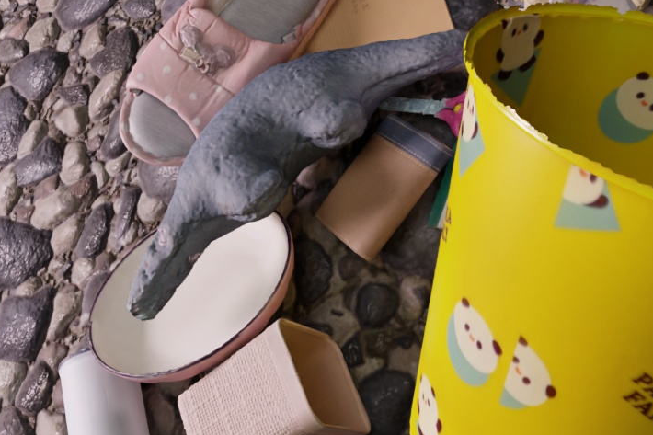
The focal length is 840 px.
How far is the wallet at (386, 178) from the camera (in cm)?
70.9
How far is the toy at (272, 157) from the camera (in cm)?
71.8
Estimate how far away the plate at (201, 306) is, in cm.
72.3
